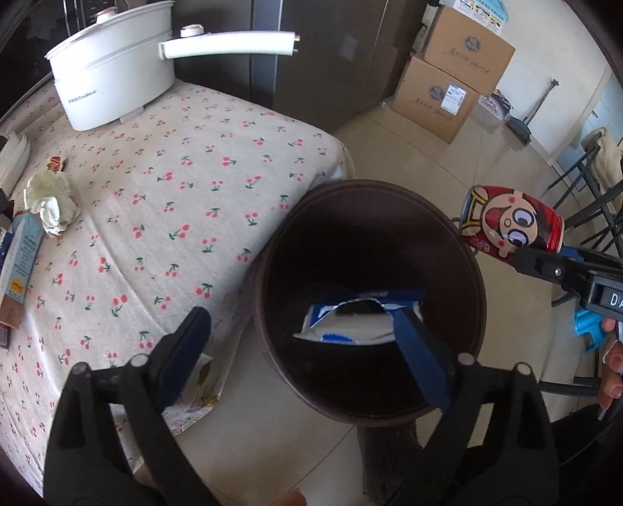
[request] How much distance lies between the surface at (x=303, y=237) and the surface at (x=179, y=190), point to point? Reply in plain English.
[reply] In the real scene, the surface at (x=303, y=237) and the surface at (x=179, y=190) are separated by 14.3 centimeters, point to point.
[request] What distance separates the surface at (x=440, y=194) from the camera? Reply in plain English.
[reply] The surface at (x=440, y=194) is at a depth of 68.6 centimeters.
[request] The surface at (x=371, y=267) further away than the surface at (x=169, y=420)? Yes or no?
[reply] Yes.
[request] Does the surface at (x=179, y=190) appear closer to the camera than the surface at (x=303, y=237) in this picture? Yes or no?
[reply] Yes.
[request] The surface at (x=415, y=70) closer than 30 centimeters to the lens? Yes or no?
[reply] No.
